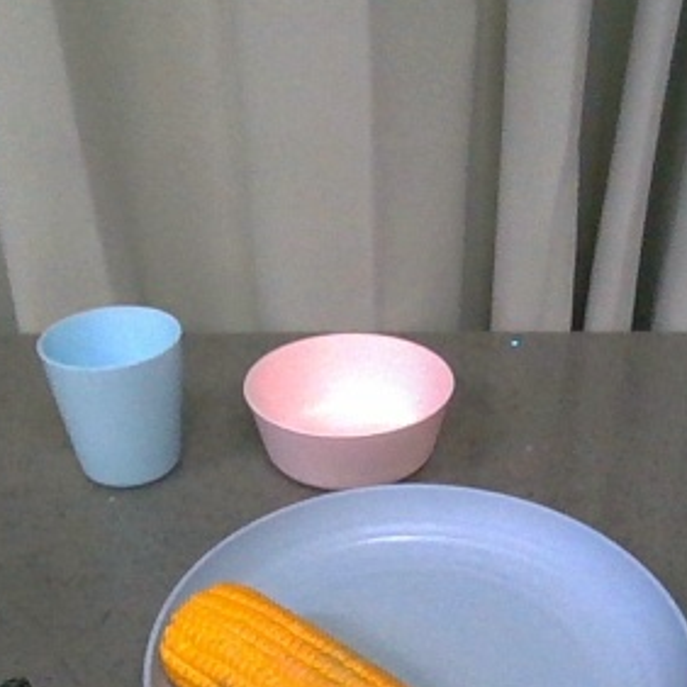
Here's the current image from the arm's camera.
The cup, length end to end?
A: 20.3 cm
B: 10.3 cm
Answer: B
what depth is the bowl located at (349, 405) at
A: 218.6 cm
B: 115.8 cm
C: 412.7 cm
D: 61.3 cm
Answer: D
Planning a pinch grasp: is the cup narrower than the 10 cm finger gap?
A: Yes
B: No
Answer: A
